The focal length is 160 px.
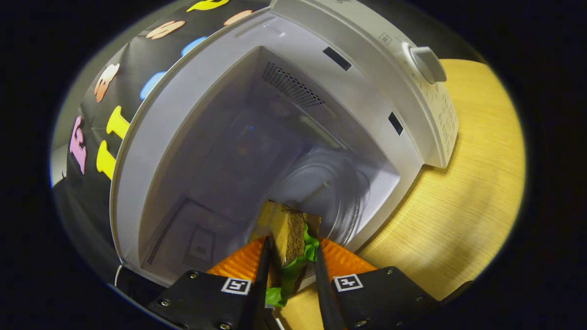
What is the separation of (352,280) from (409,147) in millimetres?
135

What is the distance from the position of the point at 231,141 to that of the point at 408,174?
276 millimetres

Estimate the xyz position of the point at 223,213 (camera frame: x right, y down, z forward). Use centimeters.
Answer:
(-14.5, 11.6, 30.4)

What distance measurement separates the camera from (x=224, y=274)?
0.226 ft

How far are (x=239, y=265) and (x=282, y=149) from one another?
25.2cm

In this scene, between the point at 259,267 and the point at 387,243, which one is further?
the point at 387,243

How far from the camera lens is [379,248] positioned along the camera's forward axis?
0.135 metres

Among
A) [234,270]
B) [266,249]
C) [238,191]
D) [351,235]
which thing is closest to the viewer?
[234,270]

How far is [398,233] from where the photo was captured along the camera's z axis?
13.1cm

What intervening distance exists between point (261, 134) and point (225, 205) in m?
0.179

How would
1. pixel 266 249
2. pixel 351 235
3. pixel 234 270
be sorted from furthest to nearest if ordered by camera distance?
1. pixel 351 235
2. pixel 266 249
3. pixel 234 270

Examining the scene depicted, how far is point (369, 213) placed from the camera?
0.138 m

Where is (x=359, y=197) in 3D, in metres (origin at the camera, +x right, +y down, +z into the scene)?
(0.068, 0.038, 0.156)

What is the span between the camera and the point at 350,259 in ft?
0.294

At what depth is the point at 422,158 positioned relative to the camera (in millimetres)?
137

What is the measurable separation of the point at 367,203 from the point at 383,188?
0.023 metres

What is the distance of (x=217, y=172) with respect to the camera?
0.287m

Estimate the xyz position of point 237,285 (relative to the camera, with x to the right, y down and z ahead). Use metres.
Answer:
(-0.027, 0.068, 0.056)

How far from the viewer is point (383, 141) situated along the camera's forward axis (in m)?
0.116

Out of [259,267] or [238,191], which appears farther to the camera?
[238,191]

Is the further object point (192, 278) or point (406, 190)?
point (406, 190)

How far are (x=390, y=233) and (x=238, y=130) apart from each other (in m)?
0.291

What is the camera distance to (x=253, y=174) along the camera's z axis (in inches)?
12.20
